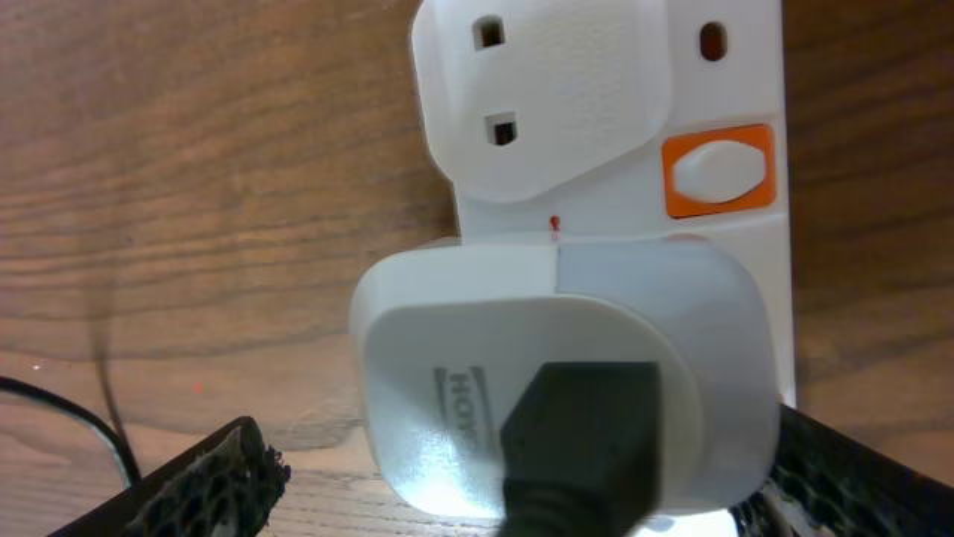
Measured left/right from the fingertips, the white adaptor near (604,102) sits 0.024 meters to the right.
Along the gripper's pointing direction, the white adaptor near (604,102) lies ahead of the fingertips by 0.022 meters.
In the end effector frame, the vertical misalignment between the approach axis and the white adaptor near (604,102) is 0.062 meters up.
